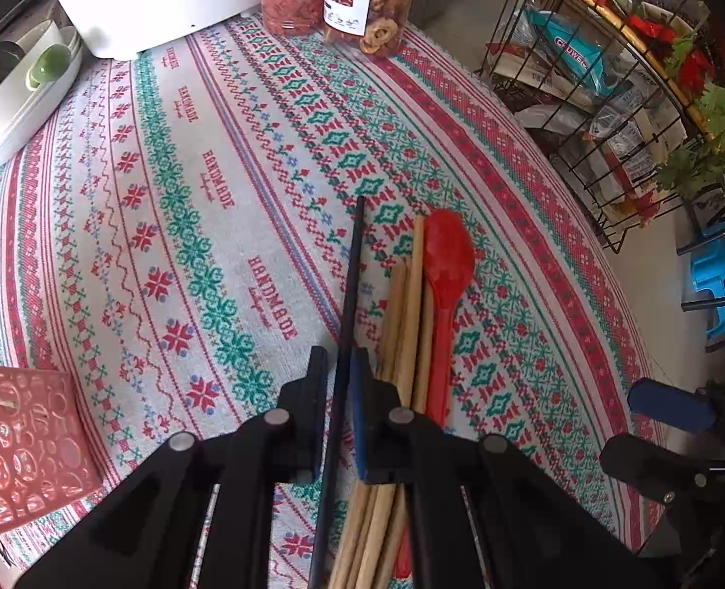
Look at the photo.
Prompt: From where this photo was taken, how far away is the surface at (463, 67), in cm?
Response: About 18.2cm.

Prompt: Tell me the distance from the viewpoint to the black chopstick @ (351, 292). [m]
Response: About 0.132m.

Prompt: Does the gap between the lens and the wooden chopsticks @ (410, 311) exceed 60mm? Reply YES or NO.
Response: YES.

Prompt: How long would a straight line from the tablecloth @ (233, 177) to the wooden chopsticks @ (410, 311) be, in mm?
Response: About 109mm.

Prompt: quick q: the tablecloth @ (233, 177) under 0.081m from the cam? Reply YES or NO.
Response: NO.

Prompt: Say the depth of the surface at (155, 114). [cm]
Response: About 14.0cm.

